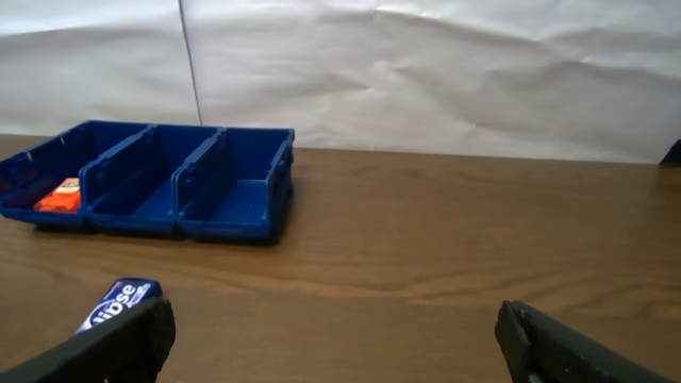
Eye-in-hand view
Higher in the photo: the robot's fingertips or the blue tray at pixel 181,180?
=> The blue tray at pixel 181,180 is higher in the photo.
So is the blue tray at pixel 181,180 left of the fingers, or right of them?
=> I'd say left.
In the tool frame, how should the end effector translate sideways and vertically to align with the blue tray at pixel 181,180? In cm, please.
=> Go 16.6cm left and 8.2cm down.
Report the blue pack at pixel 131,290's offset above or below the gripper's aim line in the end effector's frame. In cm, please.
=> You'd move 13.2cm down.
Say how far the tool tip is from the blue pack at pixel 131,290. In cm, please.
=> Distance is 25.9cm.
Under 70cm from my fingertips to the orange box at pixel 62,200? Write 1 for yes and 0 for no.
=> 1
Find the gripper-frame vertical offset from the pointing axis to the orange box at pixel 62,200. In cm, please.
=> Move the gripper 11.9cm down.
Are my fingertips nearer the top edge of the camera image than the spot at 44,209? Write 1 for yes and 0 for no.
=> 0.
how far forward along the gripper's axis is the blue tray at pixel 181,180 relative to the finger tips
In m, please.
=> About 0.244m along the axis.
